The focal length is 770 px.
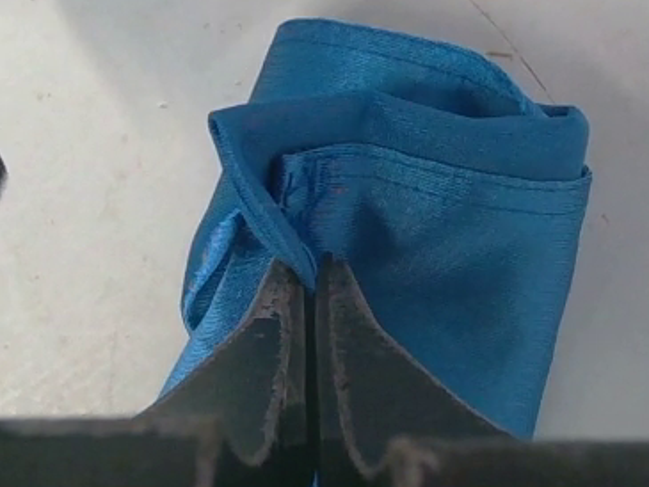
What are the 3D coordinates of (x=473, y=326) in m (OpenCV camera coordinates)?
(0.029, 0.016, 0.150)

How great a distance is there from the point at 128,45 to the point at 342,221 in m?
0.094

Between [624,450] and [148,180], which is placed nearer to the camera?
[624,450]

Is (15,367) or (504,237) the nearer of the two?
(504,237)

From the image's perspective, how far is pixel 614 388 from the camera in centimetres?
18.0

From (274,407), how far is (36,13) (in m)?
0.163

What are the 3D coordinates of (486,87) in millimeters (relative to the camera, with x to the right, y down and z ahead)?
(32, -31, 149)

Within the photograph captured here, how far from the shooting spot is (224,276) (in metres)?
0.166

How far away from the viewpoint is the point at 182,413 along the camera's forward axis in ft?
0.262

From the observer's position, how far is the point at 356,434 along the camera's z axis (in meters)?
0.073

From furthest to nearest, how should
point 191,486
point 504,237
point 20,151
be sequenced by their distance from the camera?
point 20,151
point 504,237
point 191,486

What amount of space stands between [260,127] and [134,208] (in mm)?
76

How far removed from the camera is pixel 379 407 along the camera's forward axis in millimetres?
82

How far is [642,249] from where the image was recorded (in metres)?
0.182

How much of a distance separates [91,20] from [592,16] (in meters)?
0.130

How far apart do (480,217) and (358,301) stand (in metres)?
0.033

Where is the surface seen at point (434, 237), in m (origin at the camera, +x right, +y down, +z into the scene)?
(0.020, -0.001, 0.143)

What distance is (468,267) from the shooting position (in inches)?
5.73

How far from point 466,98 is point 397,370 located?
0.074m

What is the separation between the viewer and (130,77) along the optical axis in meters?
0.199

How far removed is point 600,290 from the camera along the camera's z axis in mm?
182

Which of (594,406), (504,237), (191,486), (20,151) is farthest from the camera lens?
(20,151)

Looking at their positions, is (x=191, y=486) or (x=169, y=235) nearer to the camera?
(x=191, y=486)
